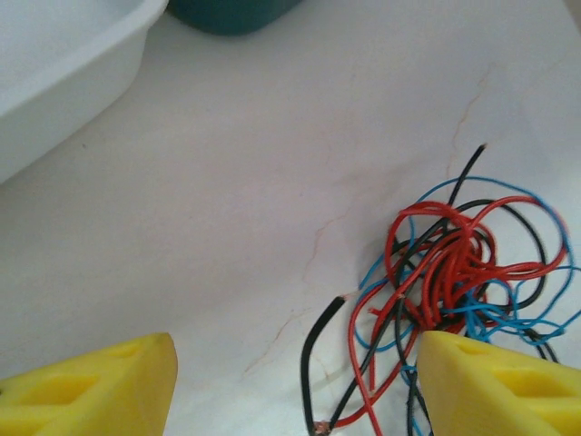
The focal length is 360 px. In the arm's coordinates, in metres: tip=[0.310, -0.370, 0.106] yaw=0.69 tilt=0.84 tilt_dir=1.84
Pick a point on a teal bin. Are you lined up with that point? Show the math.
Teal bin: pixel (221, 17)
Going straight down, the gripper lands at: (220, 341)
Error right in the image ≈ -0.015 m
Error up in the image ≈ 0.163 m
Image right, in the arm's axes = (cos(yaw), sin(yaw)) = (cos(0.69), sin(0.69)) = (0.771, 0.637)
Image up, in the arm's axes = (-sin(yaw), cos(yaw)) = (-0.637, 0.771)
Move = error right × image right + error up × image up = -0.015 × (0.771, 0.637) + 0.163 × (-0.637, 0.771) = (-0.115, 0.116) m
Goal = tip + move = (0.310, -0.370) + (-0.115, 0.116) = (0.195, -0.254) m
Length of the move = √((-0.115)² + 0.116²) = 0.163 m
Lined up (within 0.02 m)? 0.163 ≥ 0.02, so no
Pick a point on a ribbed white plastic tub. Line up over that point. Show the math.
Ribbed white plastic tub: pixel (47, 74)
Going straight down, the gripper lands at: (220, 341)
Error right in the image ≈ -0.072 m
Error up in the image ≈ 0.078 m
Image right, in the arm's axes = (cos(yaw), sin(yaw)) = (cos(0.69), sin(0.69)) = (0.771, 0.637)
Image up, in the arm's axes = (-sin(yaw), cos(yaw)) = (-0.637, 0.771)
Move = error right × image right + error up × image up = -0.072 × (0.771, 0.637) + 0.078 × (-0.637, 0.771) = (-0.105, 0.014) m
Goal = tip + move = (0.310, -0.370) + (-0.105, 0.014) = (0.205, -0.356) m
Length of the move = √((-0.105)² + 0.014²) = 0.106 m
Lined up to begin with (within 0.02 m)? 0.106 ≥ 0.02, so no
